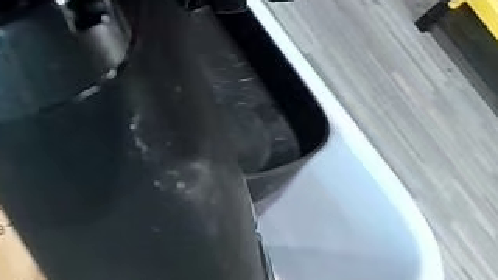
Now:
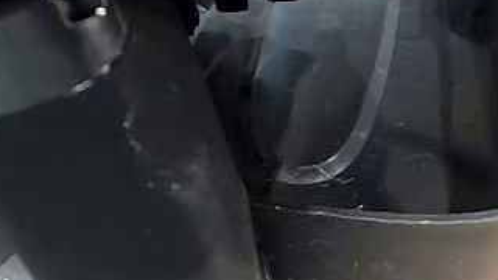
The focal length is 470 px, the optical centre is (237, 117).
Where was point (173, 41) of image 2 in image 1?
on the gripper
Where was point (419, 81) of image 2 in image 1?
out of view
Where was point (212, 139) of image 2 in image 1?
on the gripper
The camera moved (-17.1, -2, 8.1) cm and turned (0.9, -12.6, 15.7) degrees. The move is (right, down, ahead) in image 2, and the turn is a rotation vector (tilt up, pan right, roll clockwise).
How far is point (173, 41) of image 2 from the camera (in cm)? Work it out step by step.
Match in image 1: it moves with the camera, so can't triangulate
Depth ≈ 6.4 cm
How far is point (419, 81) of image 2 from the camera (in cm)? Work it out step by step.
Match in image 1: out of view, so can't triangulate
Depth ≈ 17.5 cm
